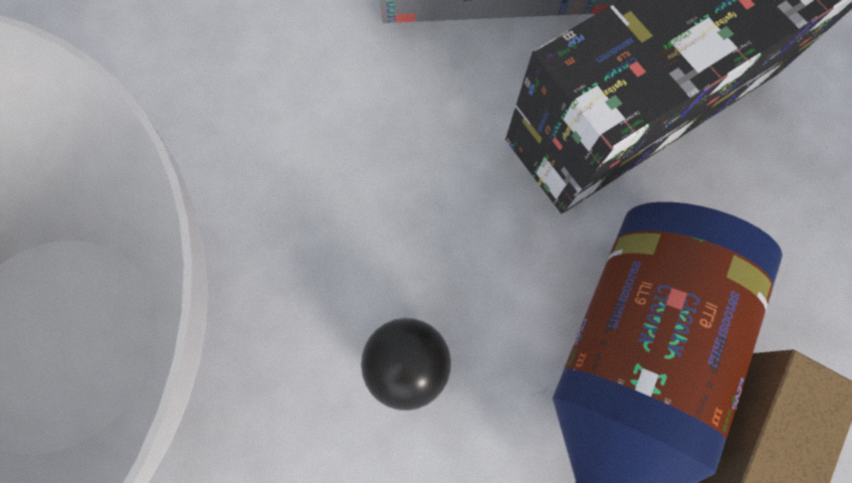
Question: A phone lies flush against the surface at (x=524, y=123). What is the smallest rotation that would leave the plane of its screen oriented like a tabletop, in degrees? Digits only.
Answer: 90

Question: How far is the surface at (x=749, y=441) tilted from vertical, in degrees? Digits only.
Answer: 0

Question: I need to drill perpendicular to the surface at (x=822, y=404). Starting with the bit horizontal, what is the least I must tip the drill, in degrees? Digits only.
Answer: 90

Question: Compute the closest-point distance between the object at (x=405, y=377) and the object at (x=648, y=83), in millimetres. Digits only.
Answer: 95

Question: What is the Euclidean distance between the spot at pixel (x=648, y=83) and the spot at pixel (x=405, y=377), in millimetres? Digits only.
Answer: 160

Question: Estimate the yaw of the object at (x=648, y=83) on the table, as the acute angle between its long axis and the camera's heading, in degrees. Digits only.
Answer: 59

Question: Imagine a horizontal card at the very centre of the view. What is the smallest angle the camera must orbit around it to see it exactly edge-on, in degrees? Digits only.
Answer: 75

